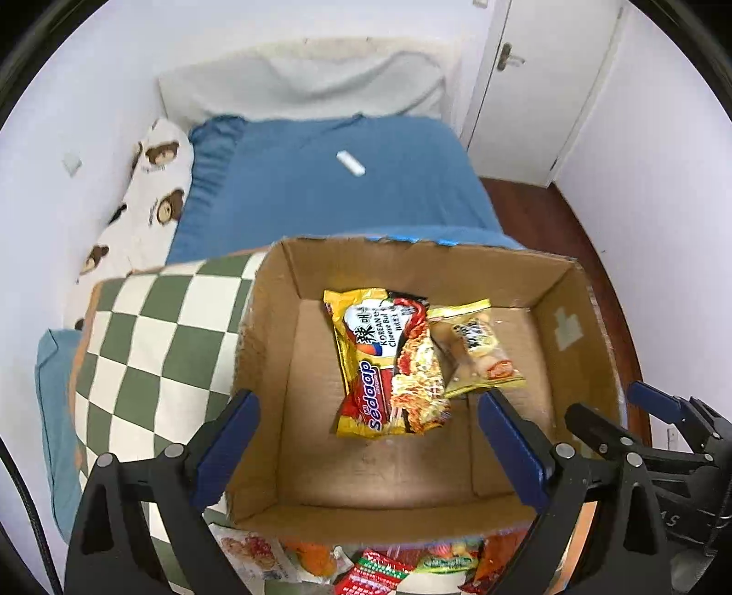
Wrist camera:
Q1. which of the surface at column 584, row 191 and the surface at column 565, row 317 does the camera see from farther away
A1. The surface at column 584, row 191

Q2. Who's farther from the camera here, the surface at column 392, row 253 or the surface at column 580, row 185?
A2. The surface at column 580, row 185

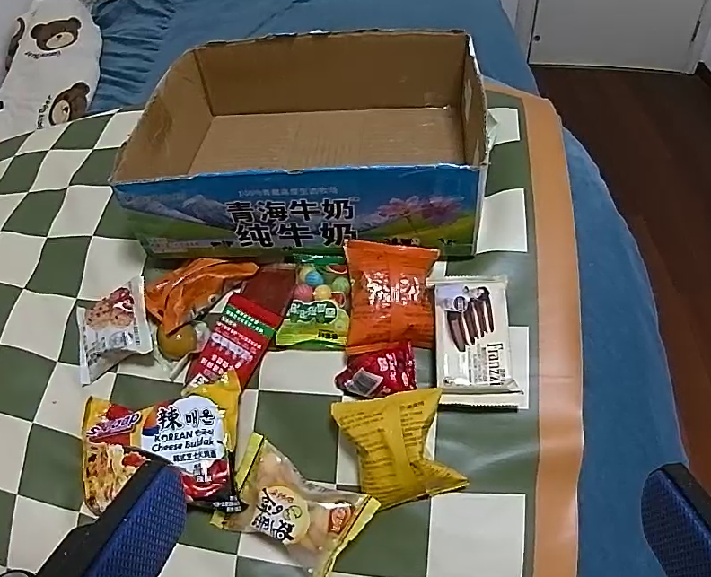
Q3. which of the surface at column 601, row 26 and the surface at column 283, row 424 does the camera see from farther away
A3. The surface at column 601, row 26

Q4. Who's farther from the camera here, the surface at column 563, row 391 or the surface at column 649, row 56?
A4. The surface at column 649, row 56

